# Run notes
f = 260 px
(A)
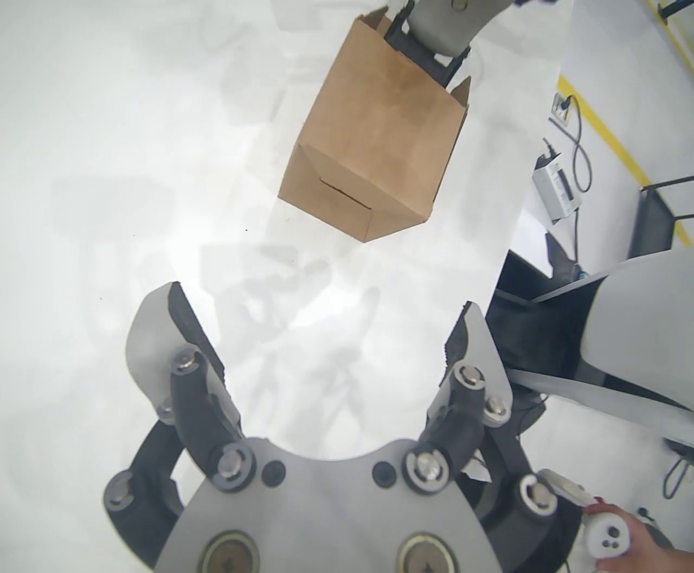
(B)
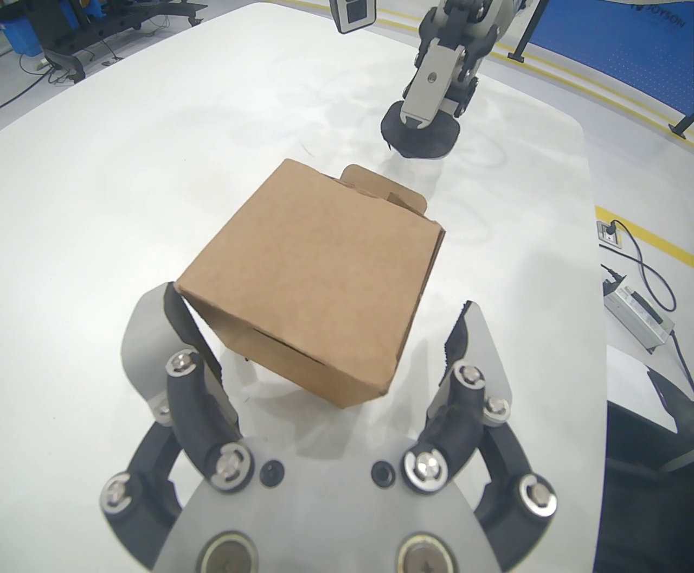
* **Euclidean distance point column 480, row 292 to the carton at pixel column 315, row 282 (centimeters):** 16
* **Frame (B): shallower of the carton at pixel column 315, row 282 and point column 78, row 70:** carton at pixel column 315, row 282
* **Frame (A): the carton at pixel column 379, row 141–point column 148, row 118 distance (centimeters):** 16
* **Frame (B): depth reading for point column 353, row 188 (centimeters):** 12
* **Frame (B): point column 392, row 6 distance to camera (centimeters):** 215
